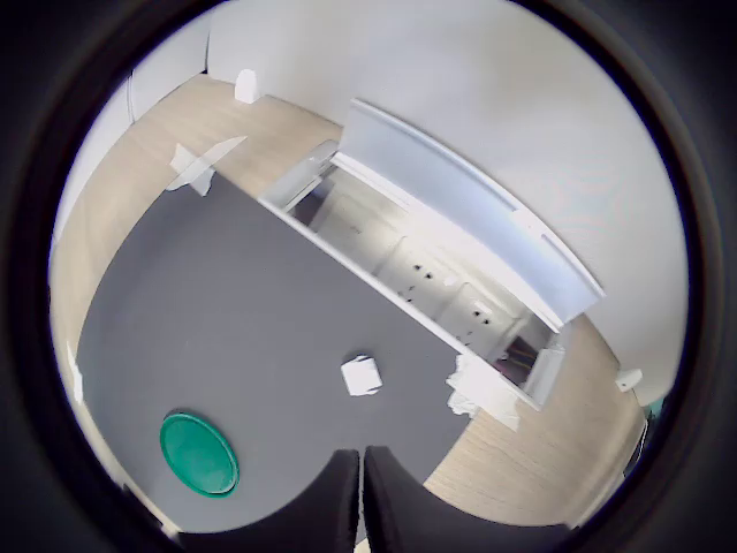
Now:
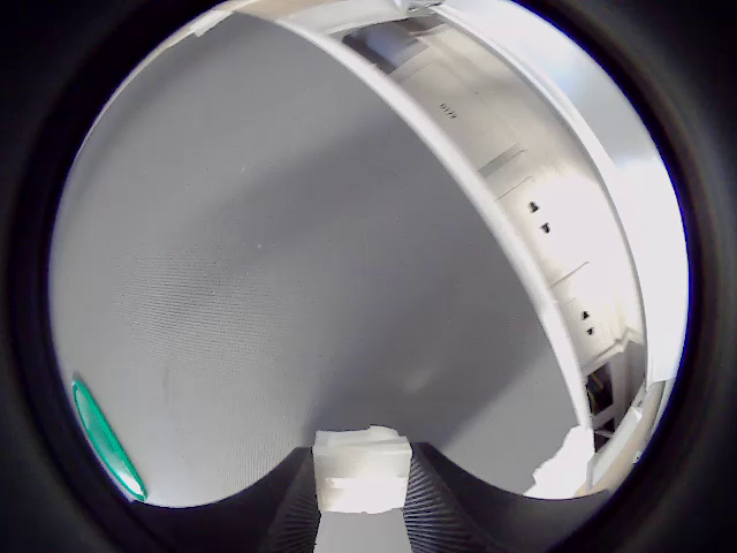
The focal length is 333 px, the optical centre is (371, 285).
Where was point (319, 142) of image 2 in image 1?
[311, 275]
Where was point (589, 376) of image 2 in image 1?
[506, 350]
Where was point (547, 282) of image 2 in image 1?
[441, 305]
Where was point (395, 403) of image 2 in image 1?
[359, 351]
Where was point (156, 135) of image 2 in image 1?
[232, 274]
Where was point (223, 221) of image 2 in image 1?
[287, 307]
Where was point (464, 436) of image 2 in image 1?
[390, 359]
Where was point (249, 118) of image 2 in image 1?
[281, 268]
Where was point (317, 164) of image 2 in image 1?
[313, 283]
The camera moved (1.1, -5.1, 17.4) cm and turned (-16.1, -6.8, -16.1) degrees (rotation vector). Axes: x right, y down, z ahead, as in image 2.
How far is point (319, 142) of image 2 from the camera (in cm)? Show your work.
In image 1: (311, 275)
Lens distortion: too large to triangulate
Depth ≈ 7.8 cm
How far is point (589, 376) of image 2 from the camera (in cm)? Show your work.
In image 1: (506, 350)
Lens distortion: too large to triangulate
Depth ≈ 20.7 cm
